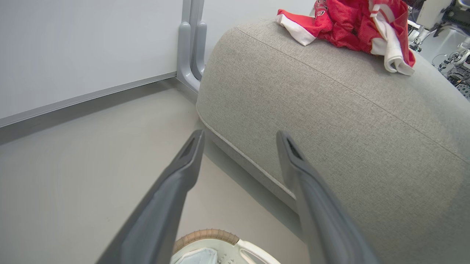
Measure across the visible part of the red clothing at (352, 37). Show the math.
Real size ≈ 16.9 cm
Edge pixels: (292, 37), (408, 37)
Size in the image = 408 − 292 = 116 px
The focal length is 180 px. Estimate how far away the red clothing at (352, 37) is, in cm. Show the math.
Depth = focal length × real size ÷ size in the image = 180 × 16.9 ÷ 116 = 26.2 cm
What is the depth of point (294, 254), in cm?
37.4
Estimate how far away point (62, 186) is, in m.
0.340
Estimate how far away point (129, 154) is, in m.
0.431
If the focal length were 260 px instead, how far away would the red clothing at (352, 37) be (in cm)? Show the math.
Depth = focal length × real size ÷ size in the image = 260 × 16.9 ÷ 116 = 37.9 cm
